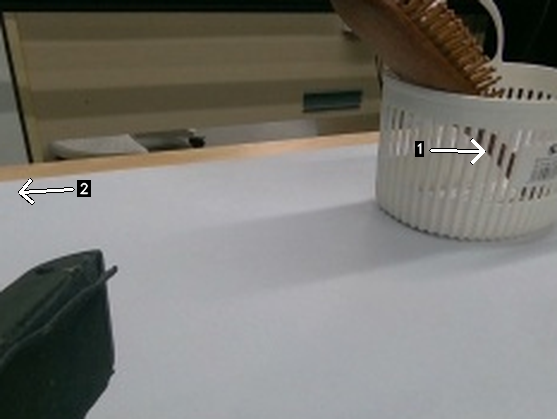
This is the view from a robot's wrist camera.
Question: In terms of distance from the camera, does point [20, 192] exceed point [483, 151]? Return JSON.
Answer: {"answer": true}

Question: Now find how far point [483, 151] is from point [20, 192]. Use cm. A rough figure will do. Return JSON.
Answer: {"answer_cm": 34}

